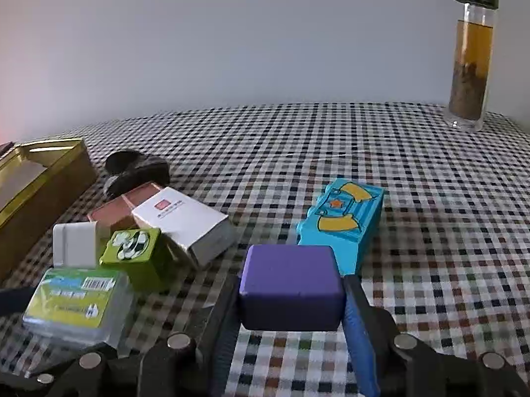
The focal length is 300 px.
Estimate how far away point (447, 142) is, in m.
0.330
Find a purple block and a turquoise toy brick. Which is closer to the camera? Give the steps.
Purple block: at (292, 287), depth ≈ 10.7 cm
Turquoise toy brick: at (344, 218), depth ≈ 18.4 cm
Depths: 10.7 < 18.4
Closer: purple block
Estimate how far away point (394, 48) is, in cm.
39.3
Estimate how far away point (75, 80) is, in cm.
44.9
